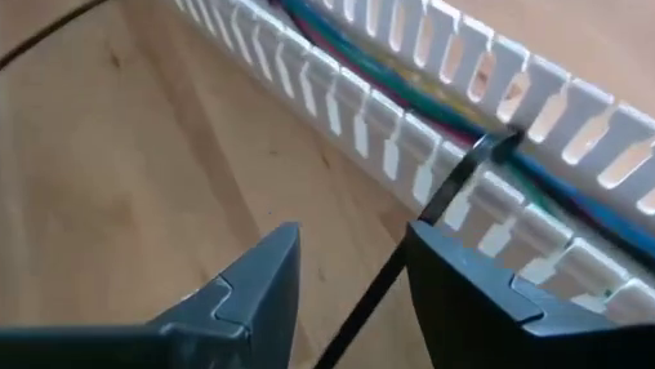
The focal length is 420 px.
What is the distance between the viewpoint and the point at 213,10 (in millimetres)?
187

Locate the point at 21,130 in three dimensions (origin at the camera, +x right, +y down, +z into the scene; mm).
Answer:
(-150, -26, 199)

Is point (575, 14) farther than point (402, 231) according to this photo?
Yes

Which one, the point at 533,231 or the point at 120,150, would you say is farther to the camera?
the point at 120,150

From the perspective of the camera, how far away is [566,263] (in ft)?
0.376

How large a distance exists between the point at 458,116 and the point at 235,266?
0.416 ft

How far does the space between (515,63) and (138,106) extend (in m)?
0.168

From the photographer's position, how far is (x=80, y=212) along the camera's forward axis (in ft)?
0.576

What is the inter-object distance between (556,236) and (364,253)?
6.8cm

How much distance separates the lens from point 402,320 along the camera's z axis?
14.7 cm

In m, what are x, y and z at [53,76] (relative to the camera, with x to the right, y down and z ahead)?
(-0.145, -0.057, 0.214)

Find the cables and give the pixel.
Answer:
(356, 61)

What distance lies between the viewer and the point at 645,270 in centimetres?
14.5

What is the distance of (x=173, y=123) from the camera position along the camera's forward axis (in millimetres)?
195

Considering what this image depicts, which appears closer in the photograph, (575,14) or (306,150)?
(306,150)

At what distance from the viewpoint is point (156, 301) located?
6.13 inches

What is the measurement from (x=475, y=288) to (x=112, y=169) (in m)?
0.168

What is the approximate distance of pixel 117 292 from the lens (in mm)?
158
